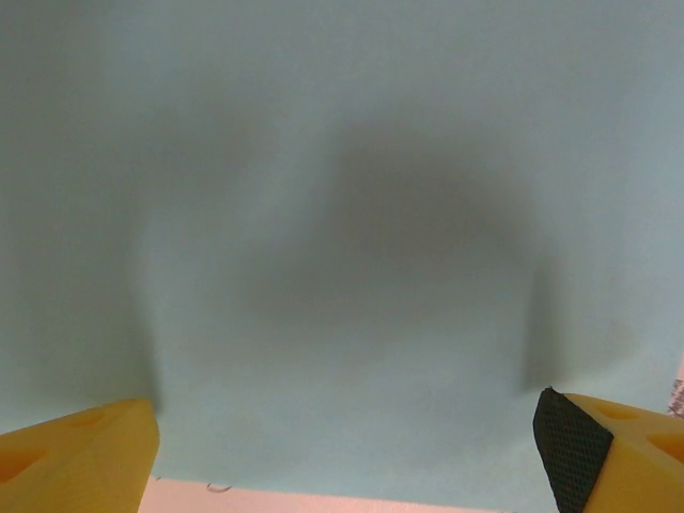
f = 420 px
- What's the distance from my viewpoint to pixel (596, 105) in inches? Answer in a sentence.
- Relative to the camera, pixel (596, 105) sits at a depth of 3.7 inches.
- How far away does pixel (347, 439) sit from the point where this was shot in inches? Answer in a sentence.
- Pixel (347, 439) sits 4.0 inches from the camera.
- From this vantage point, how far off is pixel (429, 236) in inches? Answer in a sentence.
- Pixel (429, 236) is at a depth of 3.8 inches.
- At what distance from the camera does pixel (511, 280) appear in inches? Answer in a sentence.
- Pixel (511, 280) is at a depth of 3.9 inches.
- In this image, is pixel (213, 252) over 2 inches away from the camera?
- yes
- What depth would a depth sensor at the camera report for pixel (557, 21) in inches? Answer in a sentence.
- The range from the camera to pixel (557, 21) is 3.6 inches.
- Where along the depth axis is pixel (488, 86), counting from the camera in inches? Answer in a sentence.
- Pixel (488, 86) is at a depth of 3.6 inches.
